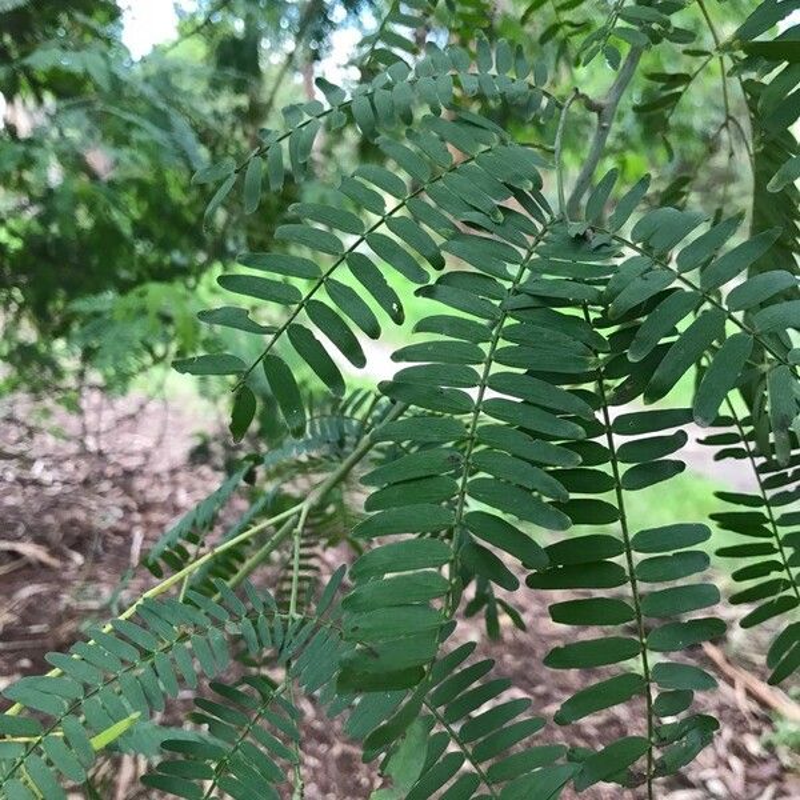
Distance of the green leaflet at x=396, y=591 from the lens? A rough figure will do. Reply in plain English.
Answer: Somewhere near 7 inches.
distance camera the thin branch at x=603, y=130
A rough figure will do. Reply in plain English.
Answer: 12 inches, roughly.
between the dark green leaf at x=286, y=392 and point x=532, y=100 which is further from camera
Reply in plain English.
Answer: Probably point x=532, y=100.
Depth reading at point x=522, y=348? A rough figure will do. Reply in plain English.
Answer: Maybe 8 inches.
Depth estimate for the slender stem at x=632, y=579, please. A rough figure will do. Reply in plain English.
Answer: It's about 8 inches away.
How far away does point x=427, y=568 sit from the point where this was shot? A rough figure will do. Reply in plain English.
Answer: I'd say 8 inches.
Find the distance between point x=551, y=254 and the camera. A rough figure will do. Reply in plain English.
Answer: The camera is 9 inches from point x=551, y=254.
